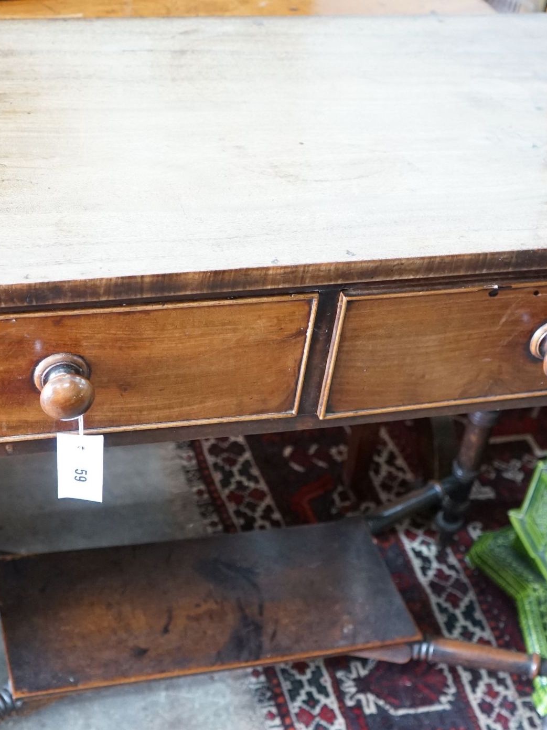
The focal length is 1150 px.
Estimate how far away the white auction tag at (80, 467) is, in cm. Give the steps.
Endpoints: (80, 434), (80, 499)
Real size ≈ 6.4 cm
Apparent size = 499 - 434 = 65 px
Distance = focal length · real size / apparent size = 1150 · 6.4 / 65 = 113.2 cm
